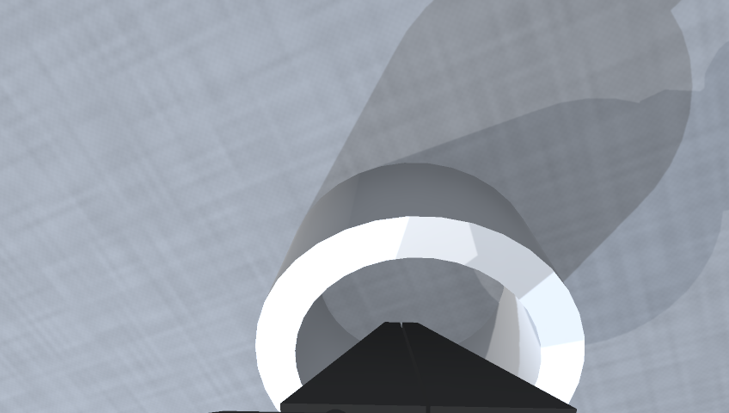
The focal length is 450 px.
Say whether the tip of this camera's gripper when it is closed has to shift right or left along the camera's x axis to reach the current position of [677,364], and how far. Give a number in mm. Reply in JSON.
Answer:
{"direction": "right", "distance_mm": 122}

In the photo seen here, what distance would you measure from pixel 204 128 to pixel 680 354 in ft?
0.70

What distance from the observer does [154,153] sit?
0.17 m

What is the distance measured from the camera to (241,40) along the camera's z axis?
15.1 centimetres

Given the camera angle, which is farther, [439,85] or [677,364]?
[677,364]

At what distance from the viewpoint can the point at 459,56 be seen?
14.8cm

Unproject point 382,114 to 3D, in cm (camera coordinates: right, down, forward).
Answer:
(0.7, -3.2, 15.8)

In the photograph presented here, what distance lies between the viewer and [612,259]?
0.570ft

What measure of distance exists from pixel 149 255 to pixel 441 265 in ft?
0.40

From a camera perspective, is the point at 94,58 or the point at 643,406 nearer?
the point at 94,58

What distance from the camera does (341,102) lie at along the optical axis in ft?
0.51

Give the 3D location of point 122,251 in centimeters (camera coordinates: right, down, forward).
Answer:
(-10.1, 1.9, 18.7)

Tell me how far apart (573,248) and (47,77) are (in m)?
0.20

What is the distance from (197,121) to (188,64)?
20 mm

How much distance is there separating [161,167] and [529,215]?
141 mm

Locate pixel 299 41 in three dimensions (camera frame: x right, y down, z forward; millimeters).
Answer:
(-22, -55, 150)

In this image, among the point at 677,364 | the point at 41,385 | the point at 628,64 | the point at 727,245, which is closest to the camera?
the point at 628,64

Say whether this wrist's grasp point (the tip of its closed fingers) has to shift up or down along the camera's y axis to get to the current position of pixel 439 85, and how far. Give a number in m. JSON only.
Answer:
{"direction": "up", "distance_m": 0.083}

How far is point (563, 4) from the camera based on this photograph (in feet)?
0.46

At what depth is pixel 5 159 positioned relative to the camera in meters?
0.17

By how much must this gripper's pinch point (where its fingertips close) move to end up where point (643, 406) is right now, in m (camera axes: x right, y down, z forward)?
(0.114, 0.048, 0.049)

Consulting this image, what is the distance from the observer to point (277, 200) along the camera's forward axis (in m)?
0.17

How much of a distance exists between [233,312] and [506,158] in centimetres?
13.1

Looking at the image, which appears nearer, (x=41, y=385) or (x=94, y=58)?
(x=94, y=58)

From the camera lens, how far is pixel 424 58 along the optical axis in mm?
149

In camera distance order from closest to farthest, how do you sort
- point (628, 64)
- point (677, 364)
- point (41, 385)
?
point (628, 64), point (677, 364), point (41, 385)

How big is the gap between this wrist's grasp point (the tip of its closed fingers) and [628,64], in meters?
0.12
